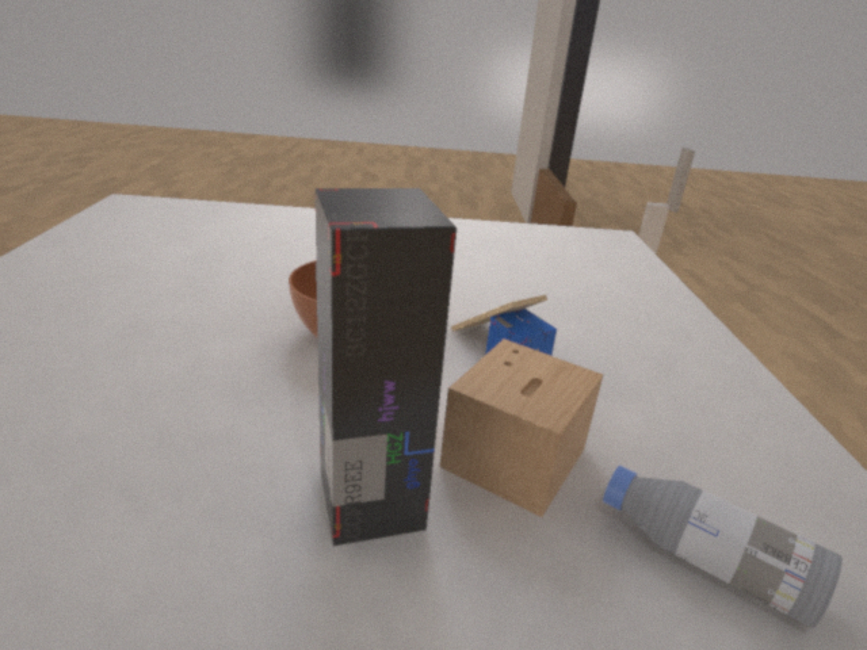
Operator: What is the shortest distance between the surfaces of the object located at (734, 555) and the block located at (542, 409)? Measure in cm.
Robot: 3.4cm
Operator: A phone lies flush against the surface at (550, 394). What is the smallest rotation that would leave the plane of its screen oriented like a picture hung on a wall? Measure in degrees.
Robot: 90 deg
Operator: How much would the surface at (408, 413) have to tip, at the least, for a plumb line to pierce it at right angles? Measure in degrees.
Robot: 90 deg
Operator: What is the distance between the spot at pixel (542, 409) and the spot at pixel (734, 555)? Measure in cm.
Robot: 15.0cm
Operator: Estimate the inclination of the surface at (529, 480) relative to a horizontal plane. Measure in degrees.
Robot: 90 deg
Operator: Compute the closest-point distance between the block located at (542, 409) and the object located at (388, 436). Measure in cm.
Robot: 2.8cm
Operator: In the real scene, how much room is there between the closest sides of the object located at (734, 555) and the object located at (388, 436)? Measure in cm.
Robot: 12.9cm
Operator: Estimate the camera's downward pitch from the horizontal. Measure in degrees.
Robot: 28 deg
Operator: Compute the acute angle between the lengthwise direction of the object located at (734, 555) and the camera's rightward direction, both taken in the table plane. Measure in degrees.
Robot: 37 deg
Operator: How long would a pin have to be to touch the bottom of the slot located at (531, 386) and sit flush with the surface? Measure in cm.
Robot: 0.5cm
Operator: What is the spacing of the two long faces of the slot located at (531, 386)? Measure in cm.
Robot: 0.9cm
